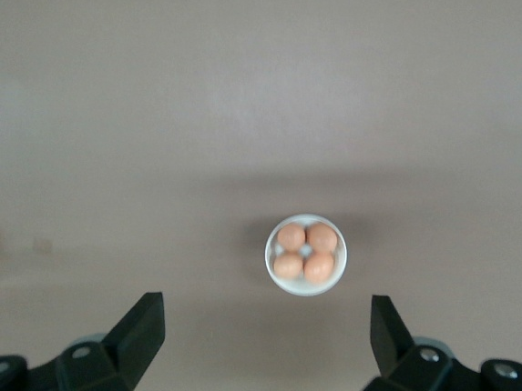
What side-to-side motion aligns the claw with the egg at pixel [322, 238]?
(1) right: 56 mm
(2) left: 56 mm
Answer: 1
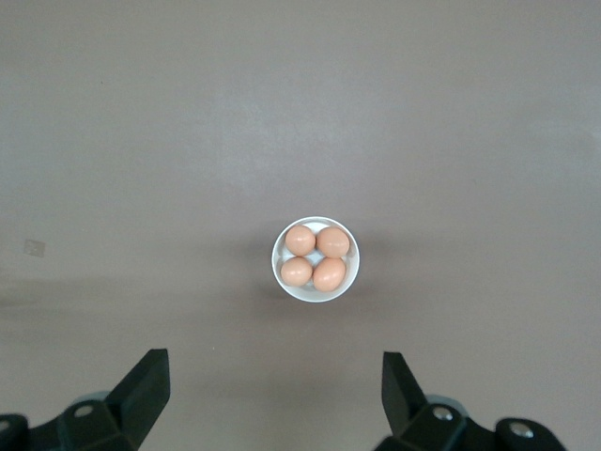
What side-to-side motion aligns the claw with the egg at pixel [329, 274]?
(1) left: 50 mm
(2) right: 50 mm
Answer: 2
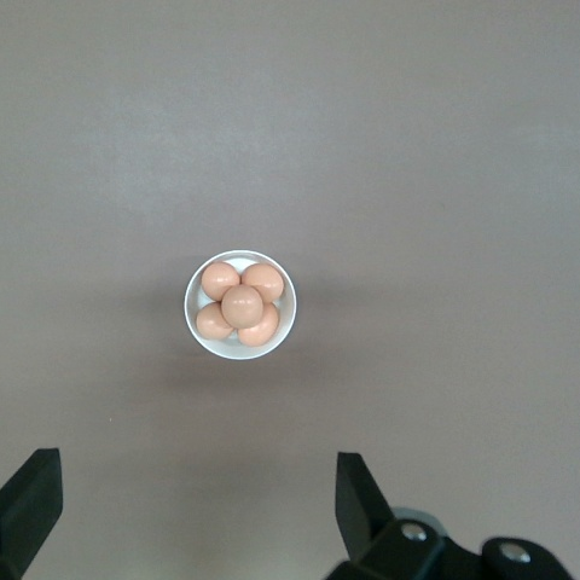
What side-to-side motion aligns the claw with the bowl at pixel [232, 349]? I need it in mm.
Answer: right: 13 mm
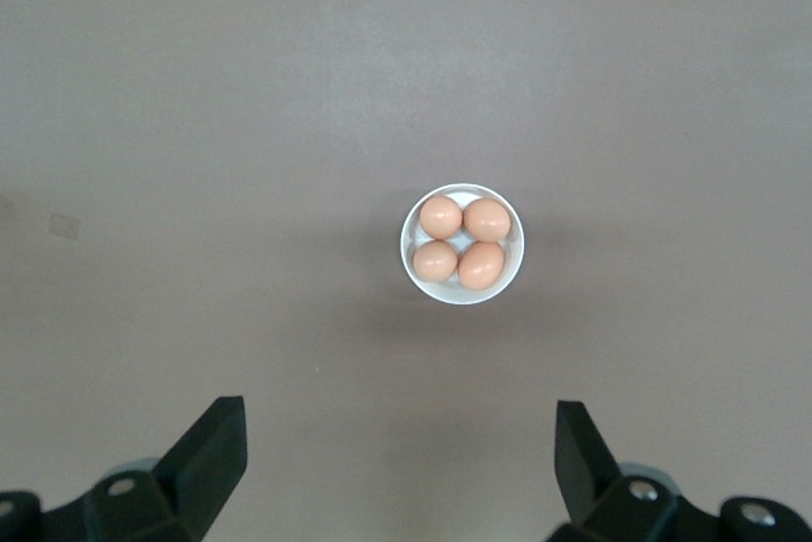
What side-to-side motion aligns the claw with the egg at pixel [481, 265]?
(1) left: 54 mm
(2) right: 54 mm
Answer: 2
